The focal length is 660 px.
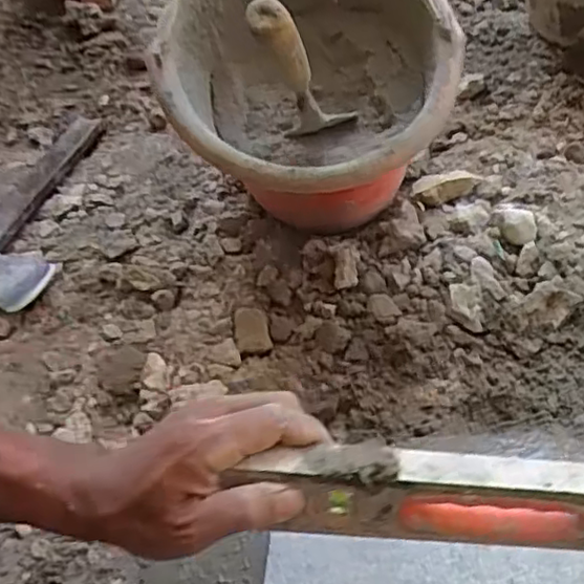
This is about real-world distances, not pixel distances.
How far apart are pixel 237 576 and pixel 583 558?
0.258 m

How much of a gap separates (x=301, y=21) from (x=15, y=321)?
1.444 ft

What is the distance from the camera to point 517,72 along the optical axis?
914 millimetres

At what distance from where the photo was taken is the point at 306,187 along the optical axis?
586 mm

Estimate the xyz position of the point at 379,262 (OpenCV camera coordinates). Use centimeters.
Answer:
(10.2, -3.2, 72.5)

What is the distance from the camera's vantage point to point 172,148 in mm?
864

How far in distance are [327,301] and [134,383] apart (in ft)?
0.671

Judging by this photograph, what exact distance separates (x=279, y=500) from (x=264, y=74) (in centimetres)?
48.5

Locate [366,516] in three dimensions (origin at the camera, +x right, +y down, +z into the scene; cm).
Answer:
(4.8, 13.7, 39.5)

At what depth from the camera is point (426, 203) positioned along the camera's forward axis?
76.6 centimetres

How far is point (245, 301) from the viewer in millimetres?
714

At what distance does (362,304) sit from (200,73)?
11.05 inches

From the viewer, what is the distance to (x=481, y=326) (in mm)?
633

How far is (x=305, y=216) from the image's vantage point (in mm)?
748

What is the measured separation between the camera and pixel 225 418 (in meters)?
0.384

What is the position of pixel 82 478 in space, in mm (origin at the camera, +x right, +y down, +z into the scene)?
(-112, 105, 393)

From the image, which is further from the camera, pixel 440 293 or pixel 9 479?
pixel 440 293

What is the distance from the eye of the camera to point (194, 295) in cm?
73.5

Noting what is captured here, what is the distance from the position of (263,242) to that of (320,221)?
0.068 meters
